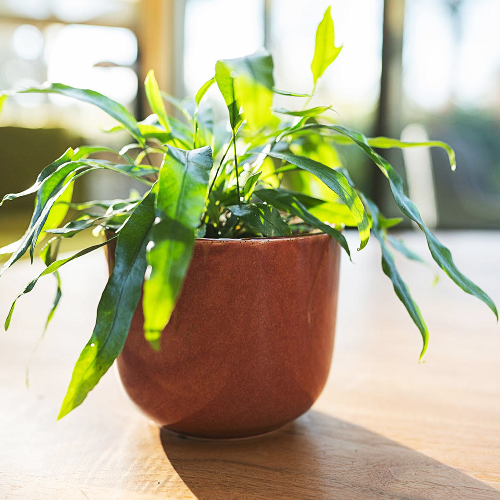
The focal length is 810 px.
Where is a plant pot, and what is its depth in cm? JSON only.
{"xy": [240, 337], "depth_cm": 48.5}
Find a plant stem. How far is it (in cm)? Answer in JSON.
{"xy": [236, 164], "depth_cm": 47.6}
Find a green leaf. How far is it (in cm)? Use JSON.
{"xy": [113, 306], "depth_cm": 44.3}
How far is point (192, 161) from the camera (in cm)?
43.3
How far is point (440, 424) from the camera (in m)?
0.55
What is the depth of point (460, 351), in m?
0.70
